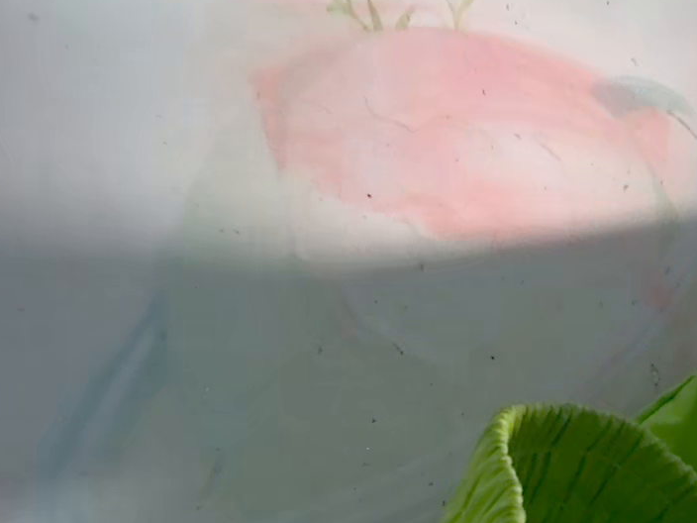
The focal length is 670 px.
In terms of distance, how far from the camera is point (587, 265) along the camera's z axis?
0.237m

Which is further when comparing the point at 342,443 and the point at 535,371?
the point at 535,371

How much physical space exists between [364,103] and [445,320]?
0.071m

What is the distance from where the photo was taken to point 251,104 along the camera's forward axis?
0.728 feet

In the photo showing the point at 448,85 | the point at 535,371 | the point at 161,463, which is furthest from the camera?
the point at 448,85

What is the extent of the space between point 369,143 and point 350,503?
0.351 ft

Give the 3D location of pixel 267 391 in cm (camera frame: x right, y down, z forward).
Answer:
(-2.1, 3.6, 19.8)

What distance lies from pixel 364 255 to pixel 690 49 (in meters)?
0.180

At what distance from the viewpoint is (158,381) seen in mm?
193

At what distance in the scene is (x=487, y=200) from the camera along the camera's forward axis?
9.19 inches

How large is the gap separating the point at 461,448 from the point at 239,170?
0.103 meters

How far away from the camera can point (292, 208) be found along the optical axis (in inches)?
8.50

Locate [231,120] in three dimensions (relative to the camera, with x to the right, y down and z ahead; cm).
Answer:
(-3.2, -3.7, 21.9)

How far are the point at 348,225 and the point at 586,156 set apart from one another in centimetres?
9.9

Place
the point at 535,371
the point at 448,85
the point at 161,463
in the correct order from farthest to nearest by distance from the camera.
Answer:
1. the point at 448,85
2. the point at 535,371
3. the point at 161,463

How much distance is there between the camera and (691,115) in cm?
27.2

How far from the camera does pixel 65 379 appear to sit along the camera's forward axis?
189mm

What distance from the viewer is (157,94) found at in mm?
216

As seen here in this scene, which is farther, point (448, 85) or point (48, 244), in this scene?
point (448, 85)

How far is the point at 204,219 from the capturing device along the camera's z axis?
209 mm

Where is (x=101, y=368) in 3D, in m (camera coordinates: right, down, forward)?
(-0.061, 0.028, 0.191)
